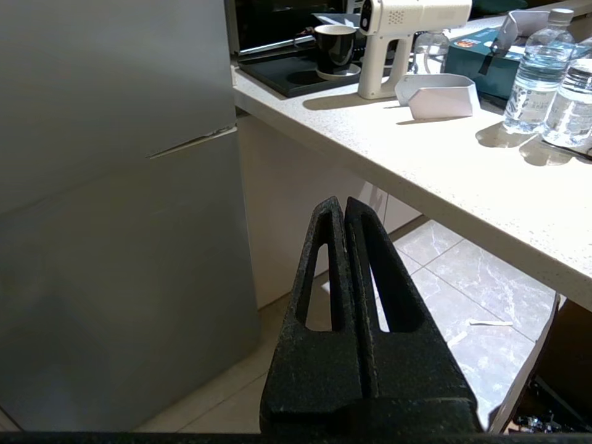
Question: Say the depth of the point at 275,82. Roughly is fine.
Answer: 862 mm

Question: Distance of the point at 150,26 from the lens? Roughly is fine.
Answer: 649 mm

Question: Say how much deeper the point at 443,250 sits than the point at 282,184. Roughly is fine.
Answer: 478 mm

Question: Not the pixel distance, the real one: how far is the point at 589,84 from the point at 116,45? Roughly is fine.
Answer: 735 mm

